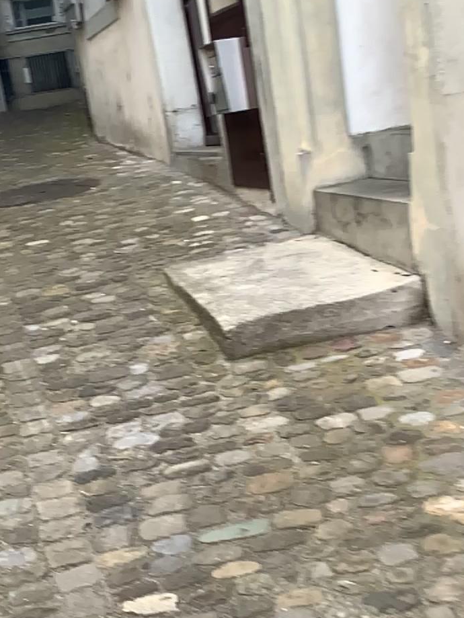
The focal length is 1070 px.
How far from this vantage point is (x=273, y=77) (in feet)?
14.8

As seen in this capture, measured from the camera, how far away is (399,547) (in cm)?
223

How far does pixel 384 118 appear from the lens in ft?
14.6

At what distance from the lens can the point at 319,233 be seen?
4319 mm

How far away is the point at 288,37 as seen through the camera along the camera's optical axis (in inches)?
171

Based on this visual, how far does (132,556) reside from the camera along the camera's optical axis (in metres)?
2.30

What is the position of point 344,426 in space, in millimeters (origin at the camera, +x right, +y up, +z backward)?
(291, -303, -2763)

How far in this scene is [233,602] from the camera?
2.11m

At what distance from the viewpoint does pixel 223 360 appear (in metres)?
3.26

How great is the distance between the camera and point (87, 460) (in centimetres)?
274

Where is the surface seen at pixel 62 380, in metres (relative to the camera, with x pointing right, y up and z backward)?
(-0.52, -0.22, -3.29)
